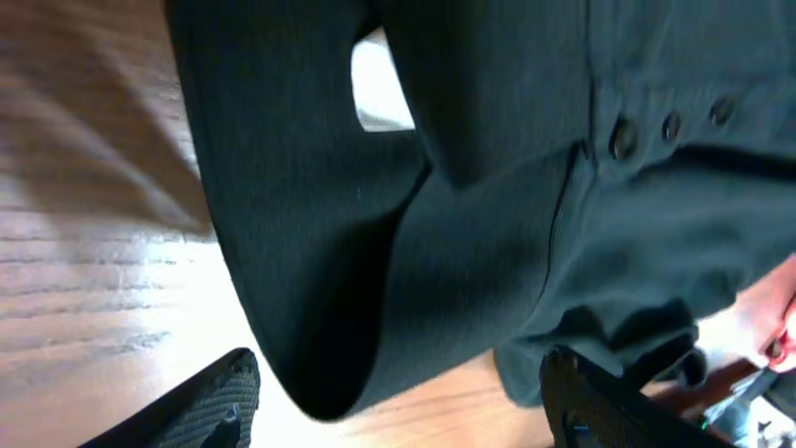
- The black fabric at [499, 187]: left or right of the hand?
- Right.
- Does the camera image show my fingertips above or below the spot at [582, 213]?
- Below.
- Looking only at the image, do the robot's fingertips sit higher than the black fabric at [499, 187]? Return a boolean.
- False.
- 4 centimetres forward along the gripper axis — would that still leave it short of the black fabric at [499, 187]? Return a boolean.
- True
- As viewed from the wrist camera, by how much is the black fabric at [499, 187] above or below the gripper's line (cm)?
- 2.3 centimetres up.
